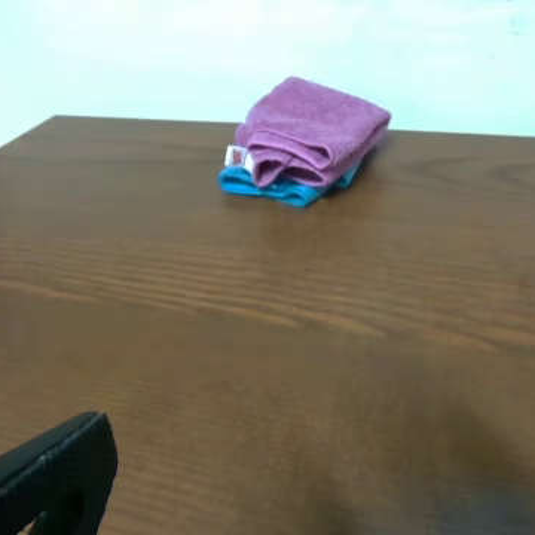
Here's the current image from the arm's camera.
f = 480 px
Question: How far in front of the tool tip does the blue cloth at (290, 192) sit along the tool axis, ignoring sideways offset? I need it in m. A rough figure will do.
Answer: 0.38 m

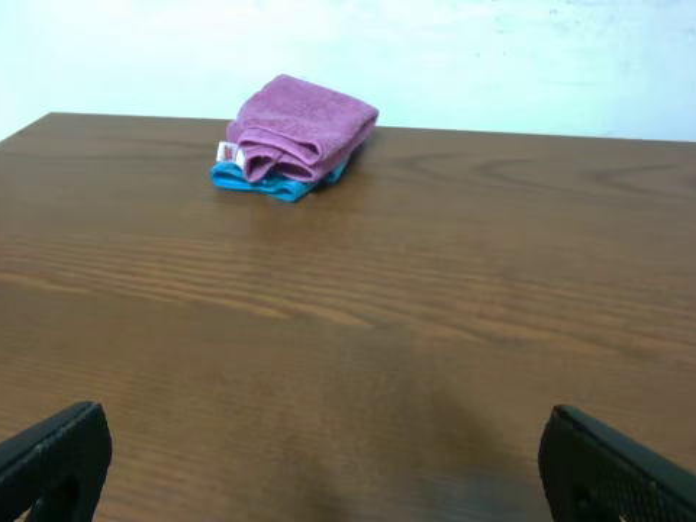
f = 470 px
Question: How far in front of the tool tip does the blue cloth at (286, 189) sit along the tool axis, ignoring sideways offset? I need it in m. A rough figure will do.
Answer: 0.38 m

